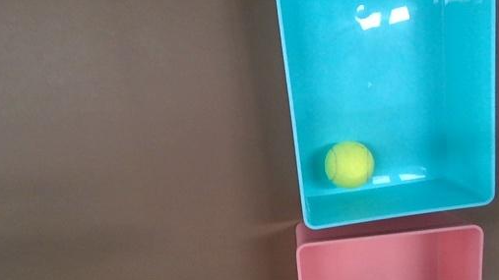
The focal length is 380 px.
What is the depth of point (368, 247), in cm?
59.4
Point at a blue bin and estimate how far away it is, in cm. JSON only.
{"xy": [386, 17], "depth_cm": 51.8}
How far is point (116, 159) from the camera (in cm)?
55.8
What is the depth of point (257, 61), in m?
0.53
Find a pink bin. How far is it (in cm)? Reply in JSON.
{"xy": [411, 267], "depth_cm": 60.4}
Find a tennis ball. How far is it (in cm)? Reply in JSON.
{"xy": [348, 159], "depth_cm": 51.5}
